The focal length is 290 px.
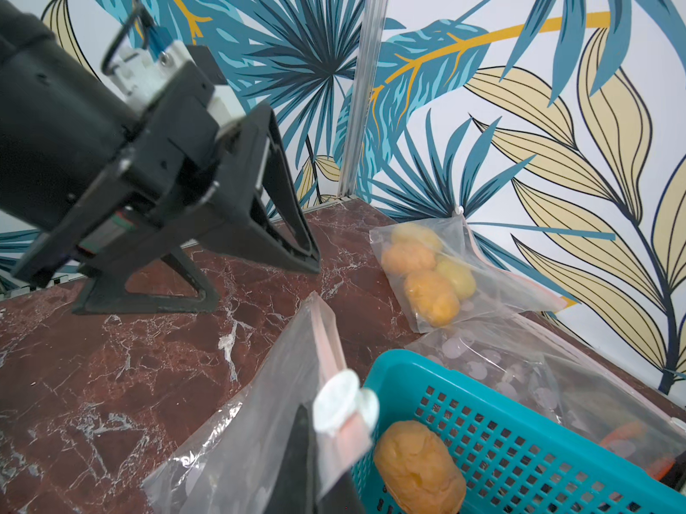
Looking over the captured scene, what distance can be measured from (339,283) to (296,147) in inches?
13.26

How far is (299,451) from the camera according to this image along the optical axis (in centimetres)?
7.2

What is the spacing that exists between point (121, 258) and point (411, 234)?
0.483 m

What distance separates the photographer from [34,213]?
0.276ft

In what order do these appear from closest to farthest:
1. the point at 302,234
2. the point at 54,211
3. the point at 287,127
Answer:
the point at 54,211
the point at 302,234
the point at 287,127

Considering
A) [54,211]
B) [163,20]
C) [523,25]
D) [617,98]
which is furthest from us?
[523,25]

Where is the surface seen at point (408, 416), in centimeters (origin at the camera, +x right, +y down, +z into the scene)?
(6.2, 14.4, 29.1)

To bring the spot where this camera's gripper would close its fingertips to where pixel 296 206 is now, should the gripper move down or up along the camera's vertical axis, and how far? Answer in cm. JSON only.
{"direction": "up", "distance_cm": 7.3}

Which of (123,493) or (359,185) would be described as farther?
(359,185)

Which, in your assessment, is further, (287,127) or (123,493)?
(287,127)

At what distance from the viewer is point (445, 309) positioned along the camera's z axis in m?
0.431

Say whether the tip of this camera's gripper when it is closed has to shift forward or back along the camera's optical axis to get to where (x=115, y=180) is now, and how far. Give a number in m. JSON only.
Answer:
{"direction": "back", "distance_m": 0.022}

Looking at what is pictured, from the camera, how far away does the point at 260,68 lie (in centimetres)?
51.5

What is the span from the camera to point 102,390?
298 mm

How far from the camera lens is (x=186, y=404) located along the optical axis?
307mm

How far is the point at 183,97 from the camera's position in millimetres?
96

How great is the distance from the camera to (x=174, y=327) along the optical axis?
1.237 feet

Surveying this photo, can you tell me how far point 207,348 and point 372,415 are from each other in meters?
0.337

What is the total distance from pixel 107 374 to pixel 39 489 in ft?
0.345

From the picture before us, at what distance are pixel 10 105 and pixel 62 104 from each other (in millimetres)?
12

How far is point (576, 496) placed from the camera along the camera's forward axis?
0.253 metres

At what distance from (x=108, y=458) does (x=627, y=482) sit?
1.415 feet

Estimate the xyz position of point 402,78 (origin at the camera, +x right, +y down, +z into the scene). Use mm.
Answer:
(122, -353, 624)

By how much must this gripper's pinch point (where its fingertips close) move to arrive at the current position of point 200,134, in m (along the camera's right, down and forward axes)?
(-0.042, -0.091, 0.005)

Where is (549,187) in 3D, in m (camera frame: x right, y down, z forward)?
(0.324, -0.104, 0.501)

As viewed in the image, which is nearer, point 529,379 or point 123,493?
point 123,493

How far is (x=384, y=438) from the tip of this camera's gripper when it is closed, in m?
0.197
